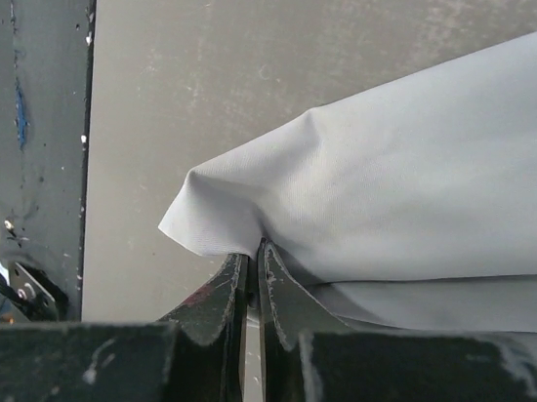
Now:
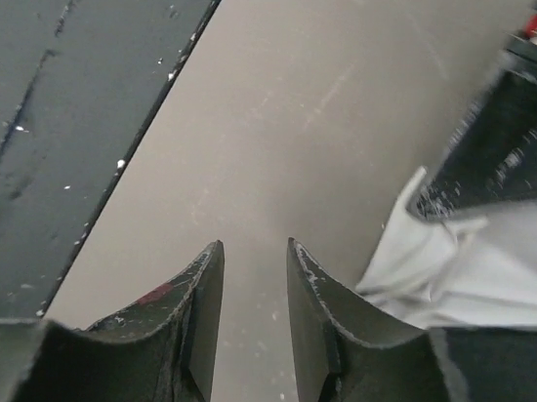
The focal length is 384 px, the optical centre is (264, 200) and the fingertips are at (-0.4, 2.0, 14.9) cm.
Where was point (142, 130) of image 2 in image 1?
[87, 105]
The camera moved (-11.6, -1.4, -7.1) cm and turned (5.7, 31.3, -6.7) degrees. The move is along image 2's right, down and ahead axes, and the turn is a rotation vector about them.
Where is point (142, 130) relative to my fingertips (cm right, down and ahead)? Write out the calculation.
In image 1: (87, 105)
Lens distortion: small
With the camera's turn undone = (87, 105) rotated by (-5.7, -31.3, 6.7) degrees = (-268, 54)
Shift in x = -268 - 142 = -410 px
Pixels from centre = -268 - 264 = -532 px
Depth = (focal length * move right - pixels from centre * move ahead) / shift = (384 * (-11.6) - (-532) * (-7.1)) / (-410) = (-4454.4 - 3777.2) / (-410) = -8231.6 / (-410) = 20.1 cm
Right of the camera = (x - centre x) * depth / focal length = (142 - 264) * 20.1 / 384 = -6.4 cm
Down from the camera = (y - centre y) * depth / focal length = (130 - 200) * 20.1 / 384 = -3.7 cm
Offset = (right, down, depth) - fingertips = (-6.4, -3.7, 20.1) - (-0.4, 2.0, 14.9) = (-6.0, -5.7, 5.2) cm
If I closed now, would that point be between the fingertips? no
